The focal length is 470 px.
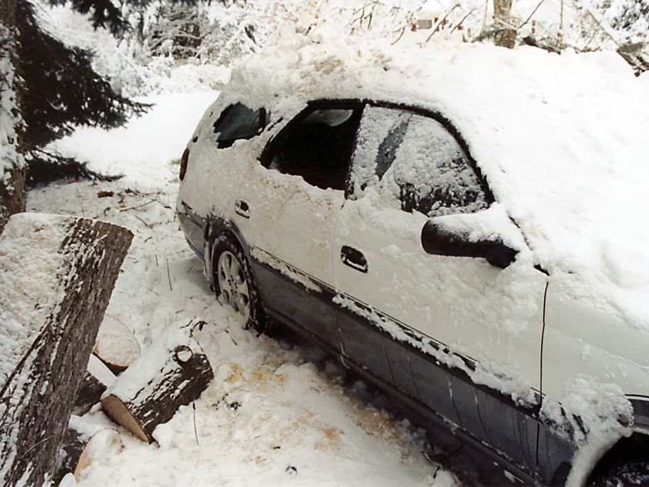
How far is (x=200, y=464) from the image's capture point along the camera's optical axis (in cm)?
238

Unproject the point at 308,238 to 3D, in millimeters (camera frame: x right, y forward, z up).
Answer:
(-86, 2647, 28)

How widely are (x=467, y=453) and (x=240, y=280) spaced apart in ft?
6.24

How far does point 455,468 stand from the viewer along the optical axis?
240 centimetres

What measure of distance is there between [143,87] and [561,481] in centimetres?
1445

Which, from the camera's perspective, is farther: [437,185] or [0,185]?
[0,185]

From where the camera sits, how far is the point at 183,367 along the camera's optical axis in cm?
277

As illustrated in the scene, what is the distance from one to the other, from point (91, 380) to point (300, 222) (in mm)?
1452

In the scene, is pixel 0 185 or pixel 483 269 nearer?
pixel 483 269

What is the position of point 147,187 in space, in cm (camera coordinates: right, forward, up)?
(-262, 703, 84)

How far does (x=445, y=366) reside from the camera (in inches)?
78.8

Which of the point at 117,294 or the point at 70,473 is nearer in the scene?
the point at 70,473

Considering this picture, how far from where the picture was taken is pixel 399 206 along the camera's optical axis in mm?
2217

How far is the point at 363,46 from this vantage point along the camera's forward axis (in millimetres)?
3006

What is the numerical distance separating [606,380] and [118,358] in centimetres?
271

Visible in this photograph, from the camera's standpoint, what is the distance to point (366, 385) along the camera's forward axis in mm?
3025

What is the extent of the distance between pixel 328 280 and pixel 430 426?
1.03 m

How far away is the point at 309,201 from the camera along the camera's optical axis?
105 inches

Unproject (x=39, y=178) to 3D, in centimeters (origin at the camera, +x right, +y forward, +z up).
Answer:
(-392, 654, 89)

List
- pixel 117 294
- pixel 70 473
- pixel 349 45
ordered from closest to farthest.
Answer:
pixel 70 473
pixel 349 45
pixel 117 294

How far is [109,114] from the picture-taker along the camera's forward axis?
6490 millimetres

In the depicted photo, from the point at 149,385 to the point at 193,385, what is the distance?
291 mm

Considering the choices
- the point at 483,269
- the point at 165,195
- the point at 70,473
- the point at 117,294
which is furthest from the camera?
the point at 165,195
